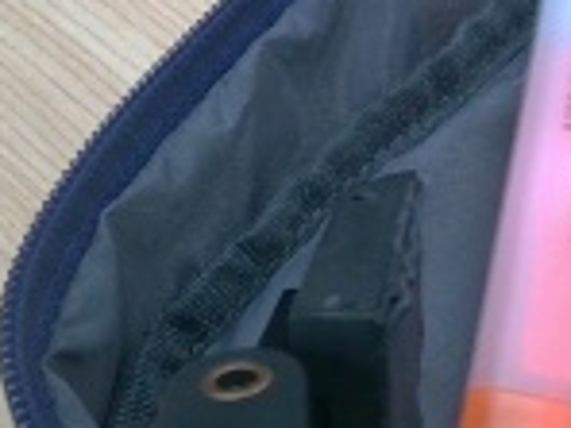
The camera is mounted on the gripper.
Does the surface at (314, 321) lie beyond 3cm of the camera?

Yep.

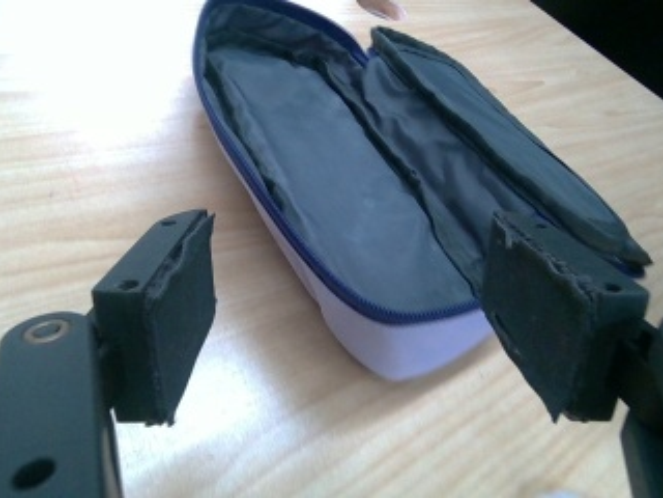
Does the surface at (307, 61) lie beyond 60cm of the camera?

Nope.

